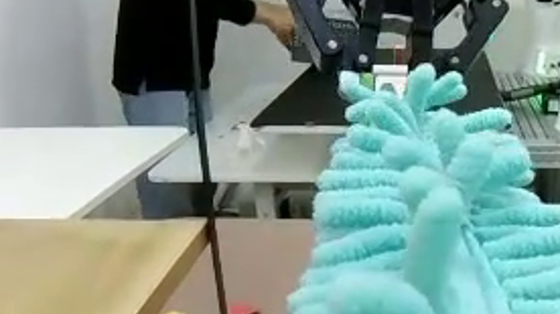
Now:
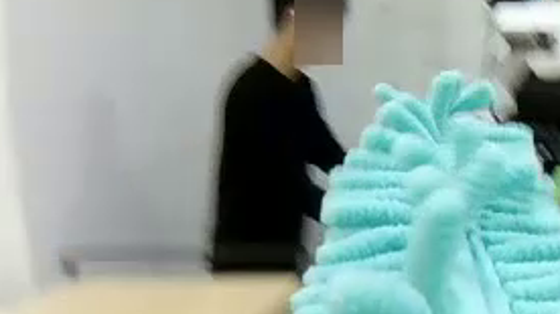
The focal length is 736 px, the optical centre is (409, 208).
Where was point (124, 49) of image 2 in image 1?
out of view
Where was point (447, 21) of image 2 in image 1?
out of view
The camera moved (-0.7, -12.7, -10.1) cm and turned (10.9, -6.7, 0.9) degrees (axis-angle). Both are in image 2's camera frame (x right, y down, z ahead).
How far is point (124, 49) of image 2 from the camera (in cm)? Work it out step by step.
In image 1: out of view, so can't triangulate
Depth: about 226.5 cm
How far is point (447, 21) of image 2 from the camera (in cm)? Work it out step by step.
In image 1: out of view, so can't triangulate
Depth: about 329.4 cm
